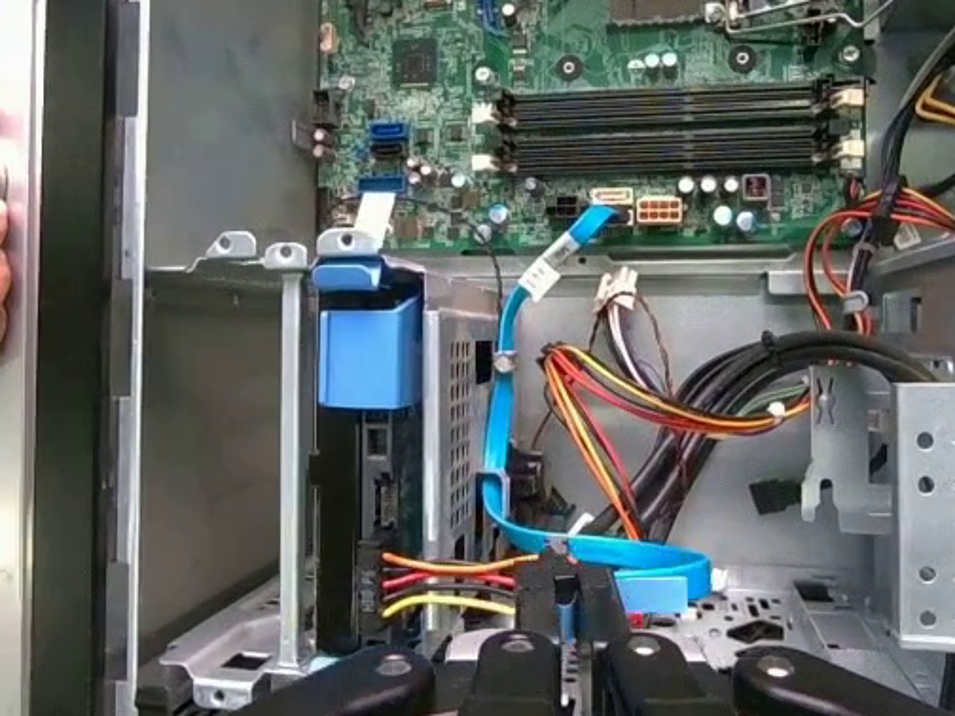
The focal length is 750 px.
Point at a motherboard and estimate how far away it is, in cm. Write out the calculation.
Pixel: (535, 57)
Opposite edges: (321, 46), (863, 46)
Apparent span = 863 - 321 = 542 px
Actual span ~ 24.1 cm
Distance from the camera = focal length * actual span / apparent span = 750 * 24.1 / 542 = 33.3 cm
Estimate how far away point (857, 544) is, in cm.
32.0
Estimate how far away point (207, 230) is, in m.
0.275
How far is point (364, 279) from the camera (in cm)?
19.5
